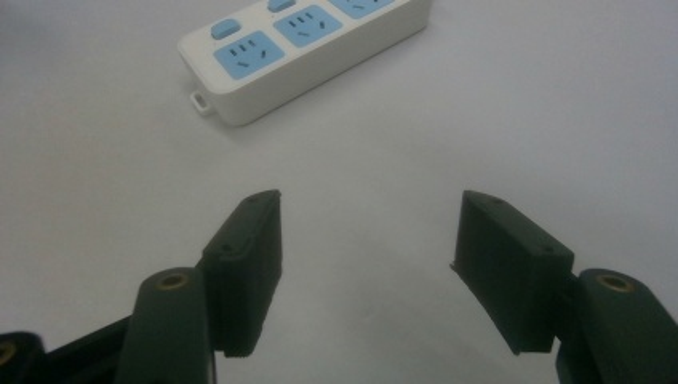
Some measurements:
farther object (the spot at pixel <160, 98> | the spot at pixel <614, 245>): The spot at pixel <160, 98>.
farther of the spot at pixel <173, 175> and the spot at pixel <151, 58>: The spot at pixel <151, 58>.
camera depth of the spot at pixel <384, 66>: 23.6 cm.
